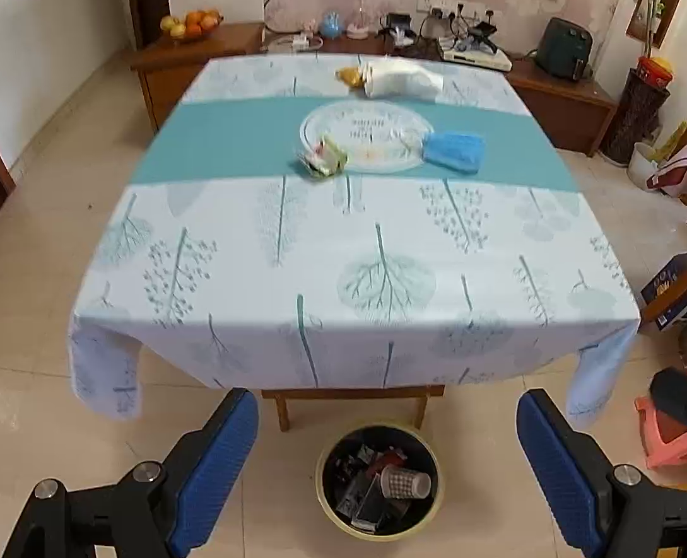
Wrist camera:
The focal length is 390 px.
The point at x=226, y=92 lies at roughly 636 mm from the camera.
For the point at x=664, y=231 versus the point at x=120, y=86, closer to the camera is the point at x=664, y=231.
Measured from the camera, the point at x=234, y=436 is 99 mm away.
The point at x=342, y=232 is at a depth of 431 mm.
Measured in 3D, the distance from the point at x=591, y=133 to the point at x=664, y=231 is 650 mm.
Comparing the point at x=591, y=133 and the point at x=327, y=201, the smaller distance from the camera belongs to the point at x=327, y=201.
